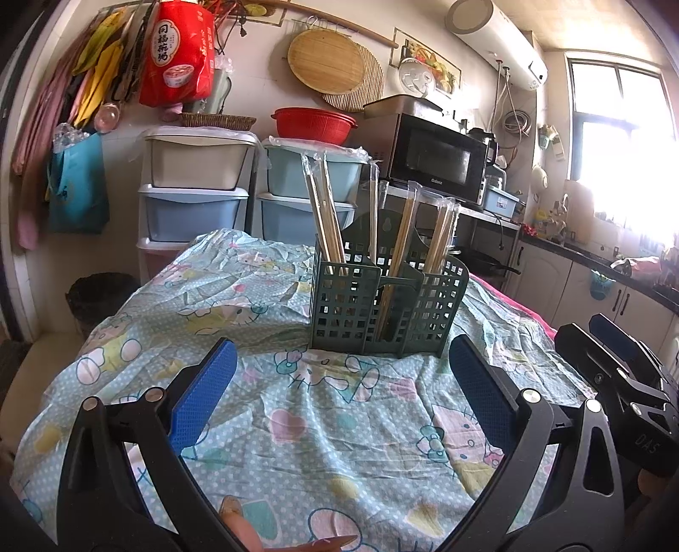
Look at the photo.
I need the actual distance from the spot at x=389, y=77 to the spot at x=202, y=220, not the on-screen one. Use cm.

~114.7 cm

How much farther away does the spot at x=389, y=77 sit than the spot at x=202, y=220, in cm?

~39.8 cm

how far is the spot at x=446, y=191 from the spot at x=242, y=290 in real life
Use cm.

~82.2 cm

